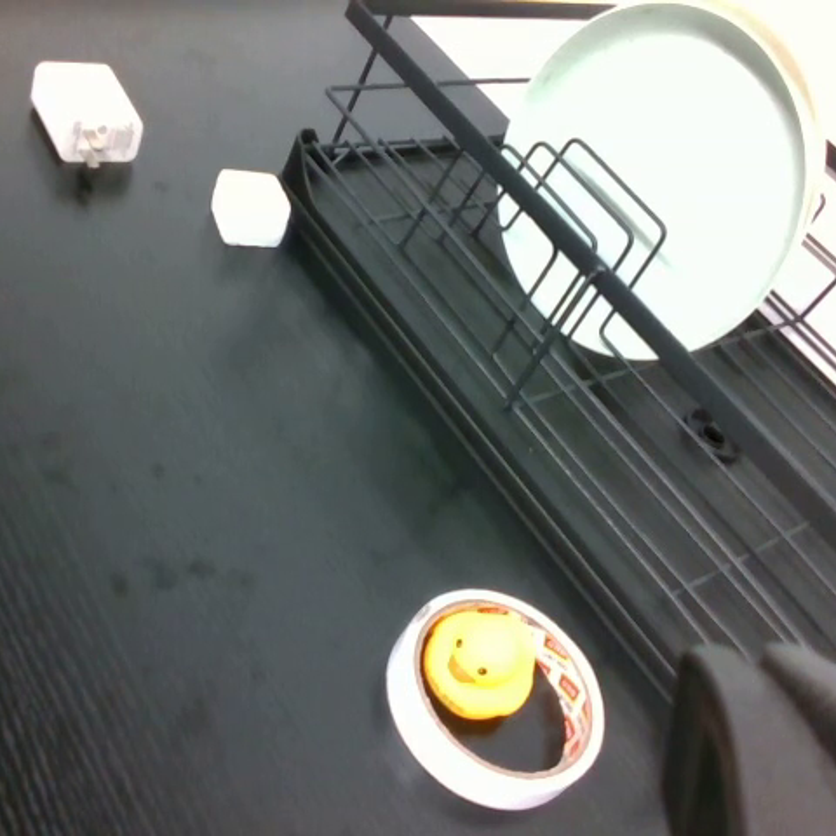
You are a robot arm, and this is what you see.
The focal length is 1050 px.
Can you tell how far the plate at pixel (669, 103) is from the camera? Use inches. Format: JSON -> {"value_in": 23.6}
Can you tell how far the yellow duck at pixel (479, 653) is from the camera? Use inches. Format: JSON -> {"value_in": 17.4}
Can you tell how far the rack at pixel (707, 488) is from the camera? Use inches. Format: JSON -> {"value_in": 23.6}
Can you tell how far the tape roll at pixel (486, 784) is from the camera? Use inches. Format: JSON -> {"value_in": 16.9}
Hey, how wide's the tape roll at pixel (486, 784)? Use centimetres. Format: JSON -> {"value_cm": 9.2}
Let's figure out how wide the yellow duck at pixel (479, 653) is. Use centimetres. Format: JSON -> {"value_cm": 4.8}
